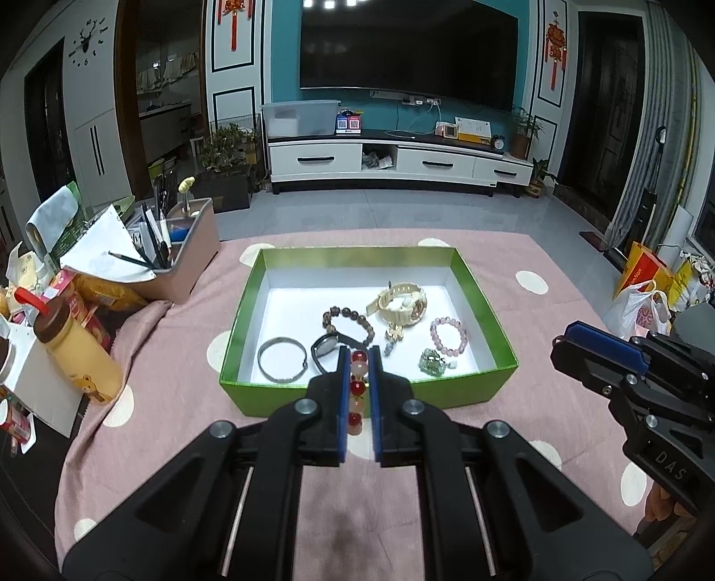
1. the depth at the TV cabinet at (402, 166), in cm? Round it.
I'd estimate 173 centimetres.
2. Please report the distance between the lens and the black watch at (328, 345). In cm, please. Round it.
30 centimetres from the camera.
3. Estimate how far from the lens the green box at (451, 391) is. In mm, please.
Roughly 234 millimetres.
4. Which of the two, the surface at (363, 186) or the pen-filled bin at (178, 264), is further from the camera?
The surface at (363, 186).
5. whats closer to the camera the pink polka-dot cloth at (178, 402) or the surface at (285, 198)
It's the pink polka-dot cloth at (178, 402).
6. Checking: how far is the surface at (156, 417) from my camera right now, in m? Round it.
Estimated at 0.22 metres.
